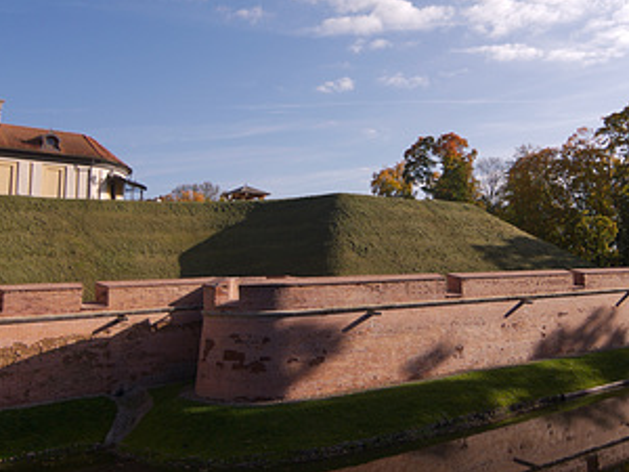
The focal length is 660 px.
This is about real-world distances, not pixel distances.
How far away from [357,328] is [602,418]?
6.39m

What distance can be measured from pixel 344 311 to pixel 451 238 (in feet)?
55.8

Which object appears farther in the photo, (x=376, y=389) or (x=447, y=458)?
(x=376, y=389)

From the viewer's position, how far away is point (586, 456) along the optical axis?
13.6m

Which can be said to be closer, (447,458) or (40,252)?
(447,458)

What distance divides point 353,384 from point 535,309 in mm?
7202

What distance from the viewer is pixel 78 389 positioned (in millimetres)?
17061

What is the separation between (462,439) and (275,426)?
414cm

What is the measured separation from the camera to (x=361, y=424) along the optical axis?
1483 centimetres

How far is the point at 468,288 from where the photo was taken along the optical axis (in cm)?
1894

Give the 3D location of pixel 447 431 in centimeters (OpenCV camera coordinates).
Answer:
(311, 445, 1546)

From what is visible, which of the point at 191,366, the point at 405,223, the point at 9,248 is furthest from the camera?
the point at 405,223

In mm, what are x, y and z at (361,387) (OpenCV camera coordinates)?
(1227, 3727, 16805)

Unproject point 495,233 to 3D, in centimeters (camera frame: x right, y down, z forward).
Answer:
(955, -15, 3400)

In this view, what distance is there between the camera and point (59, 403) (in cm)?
1655

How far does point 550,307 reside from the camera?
68.6 ft

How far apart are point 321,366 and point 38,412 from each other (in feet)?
21.6

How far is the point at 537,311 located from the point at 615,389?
306 cm

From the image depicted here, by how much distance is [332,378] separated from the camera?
16378 millimetres

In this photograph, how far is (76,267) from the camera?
24.6 m

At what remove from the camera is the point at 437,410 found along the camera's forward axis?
1591 centimetres

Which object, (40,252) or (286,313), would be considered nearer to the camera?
(286,313)

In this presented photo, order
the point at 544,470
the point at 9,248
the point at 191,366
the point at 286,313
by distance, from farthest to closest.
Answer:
1. the point at 9,248
2. the point at 191,366
3. the point at 286,313
4. the point at 544,470
